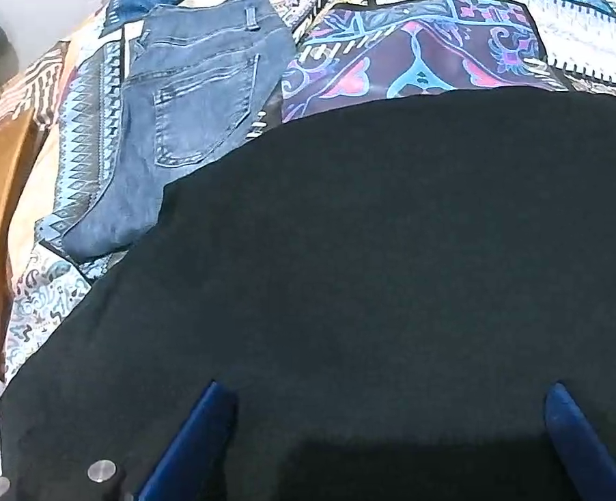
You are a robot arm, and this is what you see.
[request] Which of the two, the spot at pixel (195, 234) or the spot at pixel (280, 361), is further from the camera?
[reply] The spot at pixel (195, 234) is more distant.
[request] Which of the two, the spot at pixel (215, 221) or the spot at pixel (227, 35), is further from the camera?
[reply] The spot at pixel (227, 35) is more distant.
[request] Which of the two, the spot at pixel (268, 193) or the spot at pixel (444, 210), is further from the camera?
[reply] The spot at pixel (268, 193) is more distant.
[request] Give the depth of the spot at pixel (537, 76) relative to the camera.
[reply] Estimated at 0.236 m.
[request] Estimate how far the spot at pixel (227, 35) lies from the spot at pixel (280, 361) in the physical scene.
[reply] Close to 0.409 m.
